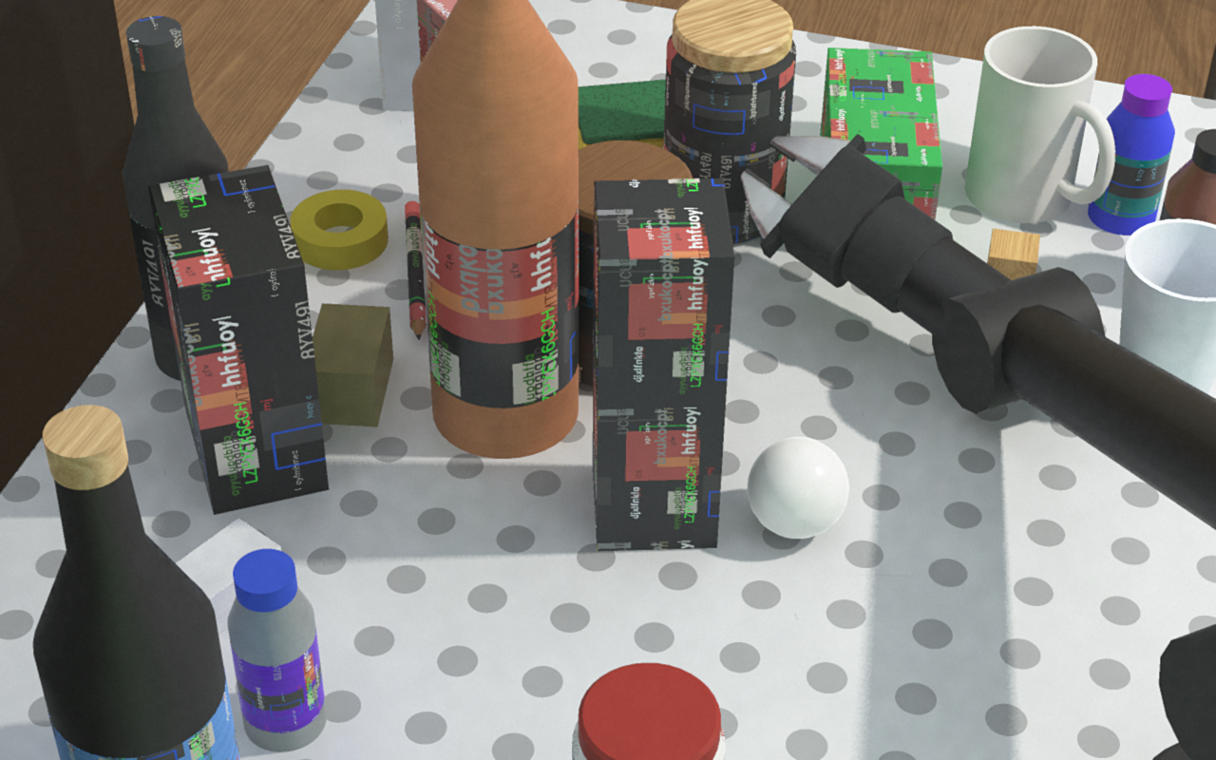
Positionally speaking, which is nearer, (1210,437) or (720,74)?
(1210,437)

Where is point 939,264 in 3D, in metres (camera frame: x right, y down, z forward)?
(0.195, -0.068, 1.248)

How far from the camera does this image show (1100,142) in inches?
53.28

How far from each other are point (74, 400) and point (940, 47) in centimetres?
209.3

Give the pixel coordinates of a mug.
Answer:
(1035, 126)

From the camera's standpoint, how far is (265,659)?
1030 millimetres

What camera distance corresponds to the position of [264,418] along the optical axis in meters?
1.169

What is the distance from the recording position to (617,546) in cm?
118.3

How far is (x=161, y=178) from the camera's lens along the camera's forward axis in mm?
1194

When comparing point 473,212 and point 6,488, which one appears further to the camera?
point 6,488

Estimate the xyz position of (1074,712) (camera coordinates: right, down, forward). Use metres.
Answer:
(0.243, 0.173, 1.100)

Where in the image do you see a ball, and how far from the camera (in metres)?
(797, 487), 1.156 metres

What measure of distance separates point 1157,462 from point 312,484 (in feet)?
1.557

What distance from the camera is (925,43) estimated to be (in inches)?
123.92

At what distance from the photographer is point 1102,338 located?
1149mm

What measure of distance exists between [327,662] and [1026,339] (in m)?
0.425

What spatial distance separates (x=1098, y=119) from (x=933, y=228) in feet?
0.550

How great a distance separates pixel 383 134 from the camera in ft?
4.890

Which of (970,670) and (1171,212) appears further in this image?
(1171,212)
